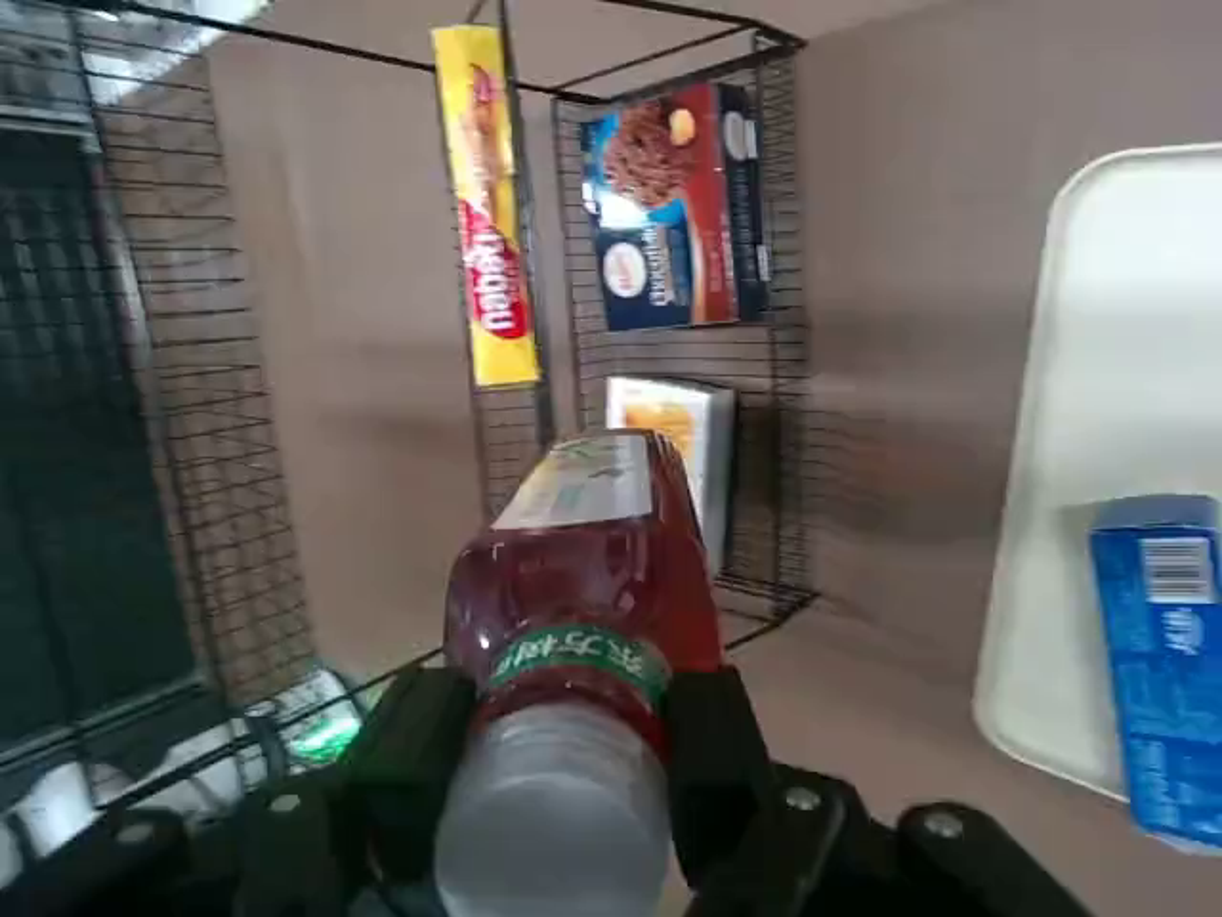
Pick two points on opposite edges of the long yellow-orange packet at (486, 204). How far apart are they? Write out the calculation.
Real size ≈ 3.2 cm
Edge pixels: (458, 208), (515, 201)
Size in pixels = √((515 − 458)² + (208 − 201)²) = 57 px
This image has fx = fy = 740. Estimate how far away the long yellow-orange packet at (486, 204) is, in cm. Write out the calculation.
Distance from the camera = focal length × real size / size in pixels = 740 × 3.2 / 57 = 41.5 cm
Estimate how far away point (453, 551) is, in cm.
89.4
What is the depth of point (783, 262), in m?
0.529
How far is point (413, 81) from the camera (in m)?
0.757
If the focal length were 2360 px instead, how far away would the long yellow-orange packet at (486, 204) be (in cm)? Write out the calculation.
Distance from the camera = focal length × real size / size in pixels = 2360 × 3.2 / 57 = 132.5 cm
